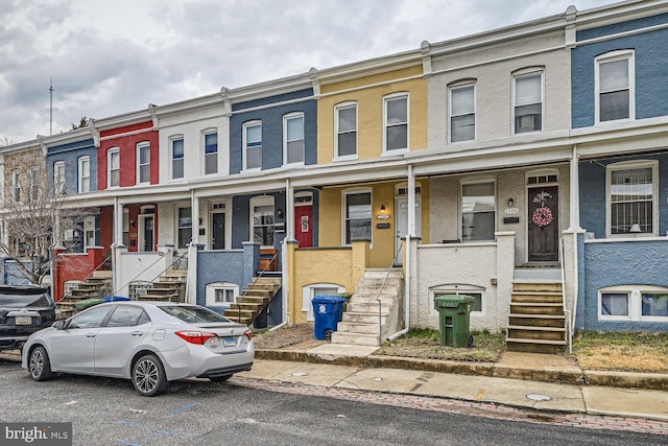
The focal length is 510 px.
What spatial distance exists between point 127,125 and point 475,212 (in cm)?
1409

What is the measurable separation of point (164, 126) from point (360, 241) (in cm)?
1002

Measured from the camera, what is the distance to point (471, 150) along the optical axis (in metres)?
12.2

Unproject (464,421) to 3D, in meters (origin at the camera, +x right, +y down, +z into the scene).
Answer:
(1.65, 2.50, 6.43)

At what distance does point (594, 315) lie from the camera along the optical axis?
36.2 ft

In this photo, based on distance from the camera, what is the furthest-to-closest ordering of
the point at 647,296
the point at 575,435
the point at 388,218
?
the point at 388,218, the point at 647,296, the point at 575,435

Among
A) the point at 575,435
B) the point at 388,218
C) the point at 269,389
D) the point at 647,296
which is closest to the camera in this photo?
the point at 575,435

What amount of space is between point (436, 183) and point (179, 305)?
27.8 feet

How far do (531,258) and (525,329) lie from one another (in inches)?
142

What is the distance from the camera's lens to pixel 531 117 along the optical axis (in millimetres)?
13484

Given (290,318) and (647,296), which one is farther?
(290,318)

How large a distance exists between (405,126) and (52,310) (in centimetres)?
1043

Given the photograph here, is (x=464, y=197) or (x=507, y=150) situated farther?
(x=464, y=197)

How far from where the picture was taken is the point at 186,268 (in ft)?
58.6

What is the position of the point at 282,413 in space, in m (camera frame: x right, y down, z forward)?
(-0.69, 2.55, 6.83)

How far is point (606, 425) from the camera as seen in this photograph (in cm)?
625

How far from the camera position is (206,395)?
781 cm

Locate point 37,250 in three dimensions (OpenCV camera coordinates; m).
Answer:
(-9.48, 0.87, 16.27)

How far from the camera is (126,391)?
26.2 ft

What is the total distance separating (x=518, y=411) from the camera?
22.7 feet

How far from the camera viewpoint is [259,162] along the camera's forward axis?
1753 cm

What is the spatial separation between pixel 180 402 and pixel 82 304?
961 centimetres
